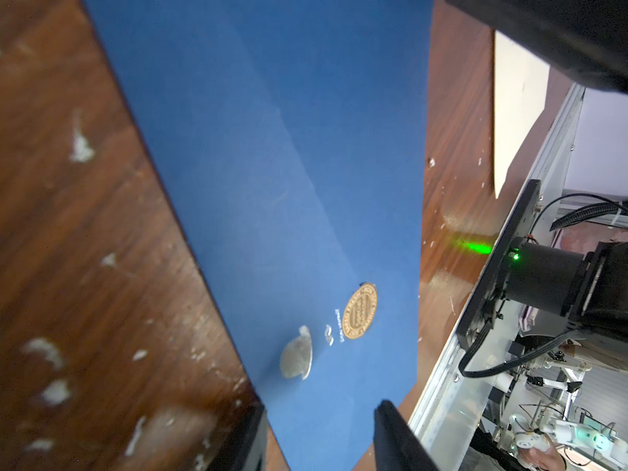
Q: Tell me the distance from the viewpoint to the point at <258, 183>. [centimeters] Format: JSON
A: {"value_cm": 7.2}
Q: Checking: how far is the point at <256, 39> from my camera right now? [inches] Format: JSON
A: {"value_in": 2.5}
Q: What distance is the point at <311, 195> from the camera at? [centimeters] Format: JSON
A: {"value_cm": 8.5}
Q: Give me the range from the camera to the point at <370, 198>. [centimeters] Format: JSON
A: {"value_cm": 10.7}
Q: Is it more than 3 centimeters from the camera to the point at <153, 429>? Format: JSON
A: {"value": true}
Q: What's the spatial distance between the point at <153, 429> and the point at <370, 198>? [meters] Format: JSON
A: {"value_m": 0.099}
